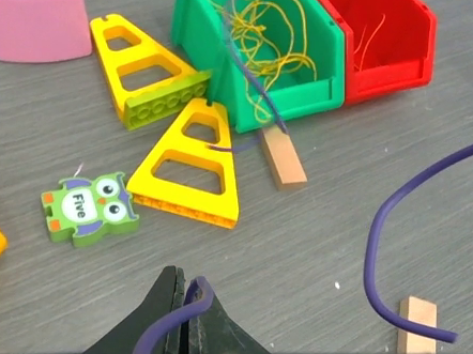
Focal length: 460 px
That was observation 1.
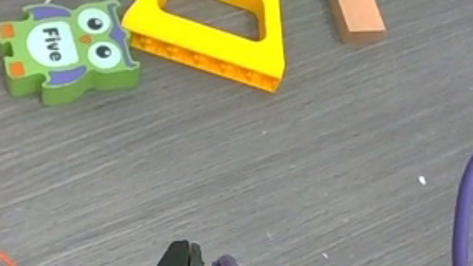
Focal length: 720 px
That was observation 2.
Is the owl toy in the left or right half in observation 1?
left
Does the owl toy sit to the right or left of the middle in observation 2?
left
